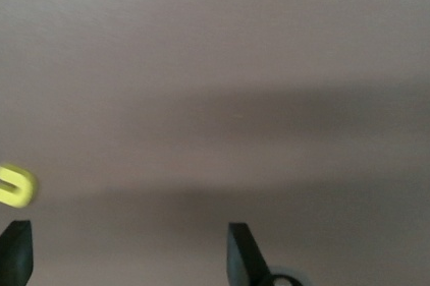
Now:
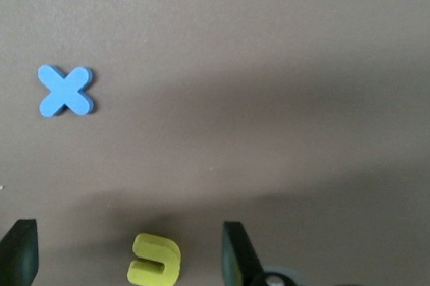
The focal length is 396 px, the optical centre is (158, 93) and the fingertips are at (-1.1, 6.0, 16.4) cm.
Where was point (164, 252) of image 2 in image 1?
[20, 178]
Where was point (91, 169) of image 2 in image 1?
out of view
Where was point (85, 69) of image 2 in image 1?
out of view
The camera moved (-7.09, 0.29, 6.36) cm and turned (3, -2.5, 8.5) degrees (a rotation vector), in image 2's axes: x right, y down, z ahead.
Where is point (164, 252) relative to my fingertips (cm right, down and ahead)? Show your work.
Same point in image 1: (20, 178)
Lens distortion: small
Without the rotation = (20, 178) rotated by (-3, 2.5, -8.5) degrees = (53, 217)
Parallax in x = 53 - 164 = -111 px
Pixels from centre = 53 - 158 = -105 px
Depth = (focal length × move right - pixels from centre × move ahead) / parallax = (396 × (-7.09) - (-105) × 6.36) / (-111) = (-2807.64 - (-667.8)) / (-111) = -2139.84 / (-111) = 19.3 cm
Right of the camera = (x - centre x) × depth / focal length = (164 - 158) × 19.3 / 396 = 0.3 cm
Down from the camera = (y - centre y) × depth / focal length = (252 - 93) × 19.3 / 396 = 7.7 cm
From the fingertips = (right, down, depth) - fingertips = (0.3, 7.7, 19.3) - (-1.1, 6.0, 16.4) = (1.4, 1.7, 2.9) cm
Would the fingertips close on that exact spot? no
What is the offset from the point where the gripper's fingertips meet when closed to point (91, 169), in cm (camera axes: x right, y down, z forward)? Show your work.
Same point in image 1: out of view, so can't triangulate
Estimated depth ≈ 19.4 cm
Right of the camera = (x - centre x) × depth / focal length = (91 - 158) × 19.4 / 396 = -3.3 cm
Down from the camera = (y - centre y) × depth / focal length = (169 - 93) × 19.4 / 396 = 3.7 cm
From the fingertips = (right, down, depth) - fingertips = (-3.3, 3.7, 19.4) - (-1.1, 6.0, 16.4) = (-2.2, -2.3, 3.0) cm
Would the fingertips close on that exact spot? no
